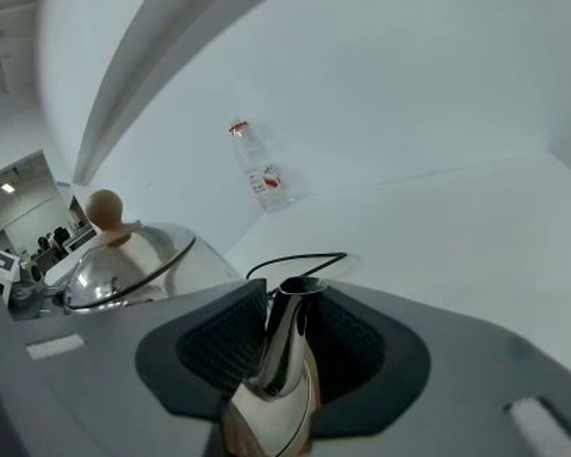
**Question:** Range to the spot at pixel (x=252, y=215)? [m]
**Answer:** Roughly 0.820 meters.

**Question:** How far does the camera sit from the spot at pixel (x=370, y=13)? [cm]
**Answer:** Roughly 26.6 centimeters.

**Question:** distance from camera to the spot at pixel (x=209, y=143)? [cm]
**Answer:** Roughly 69.3 centimeters.

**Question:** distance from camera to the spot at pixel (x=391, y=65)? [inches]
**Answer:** Roughly 12.7 inches.

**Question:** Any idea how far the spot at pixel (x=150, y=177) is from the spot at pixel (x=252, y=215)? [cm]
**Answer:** Roughly 71.7 centimeters.

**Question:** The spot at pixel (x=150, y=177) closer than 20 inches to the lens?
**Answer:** Nope.

